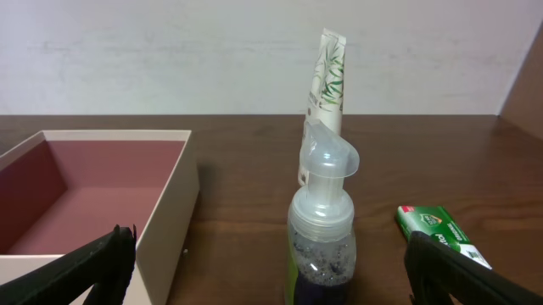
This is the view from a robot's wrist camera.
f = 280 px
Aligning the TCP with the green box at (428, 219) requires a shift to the right.
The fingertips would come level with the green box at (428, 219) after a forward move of 17 cm.
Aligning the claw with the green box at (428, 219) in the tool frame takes 17 cm to the right and 12 cm down.
